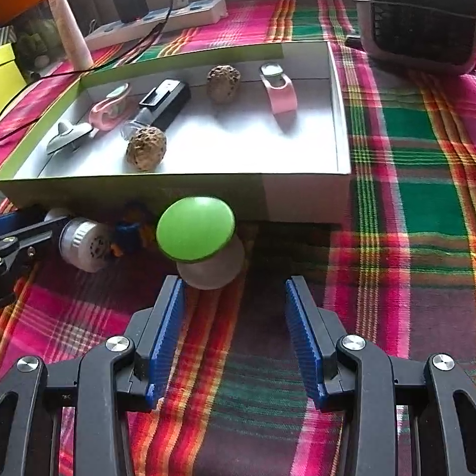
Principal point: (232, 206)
How is the green lid positioned relative to the camera? Give its x, y, z in inches, where the axes are x right, y down, z forward. (-0.6, 0.3, 4.9)
